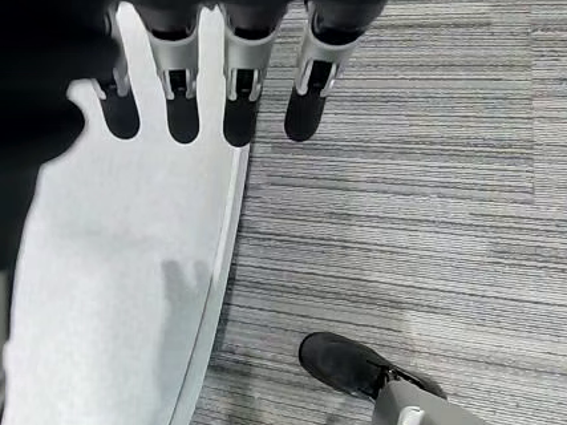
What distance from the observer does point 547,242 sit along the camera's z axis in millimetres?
588

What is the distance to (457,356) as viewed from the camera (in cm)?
56.4

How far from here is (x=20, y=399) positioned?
13.81 inches

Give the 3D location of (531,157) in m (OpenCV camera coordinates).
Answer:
(0.315, -0.071, 0.612)

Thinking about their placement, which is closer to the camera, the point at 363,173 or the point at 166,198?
the point at 166,198

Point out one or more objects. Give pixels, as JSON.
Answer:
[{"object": "sofa", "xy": [137, 275]}]

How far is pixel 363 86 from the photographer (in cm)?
65.1

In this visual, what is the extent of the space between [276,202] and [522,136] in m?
0.33

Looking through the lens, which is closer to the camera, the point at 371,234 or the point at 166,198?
the point at 166,198

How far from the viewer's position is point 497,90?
0.64 m

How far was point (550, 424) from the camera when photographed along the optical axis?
54.4cm

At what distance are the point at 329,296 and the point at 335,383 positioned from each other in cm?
10.7

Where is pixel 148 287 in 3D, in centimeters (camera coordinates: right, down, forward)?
(-12.8, 7.2, 38.2)

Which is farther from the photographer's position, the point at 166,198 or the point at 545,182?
the point at 545,182

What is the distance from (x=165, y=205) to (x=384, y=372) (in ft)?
1.11

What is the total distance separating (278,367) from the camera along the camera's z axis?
0.57 meters

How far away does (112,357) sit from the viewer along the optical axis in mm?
362
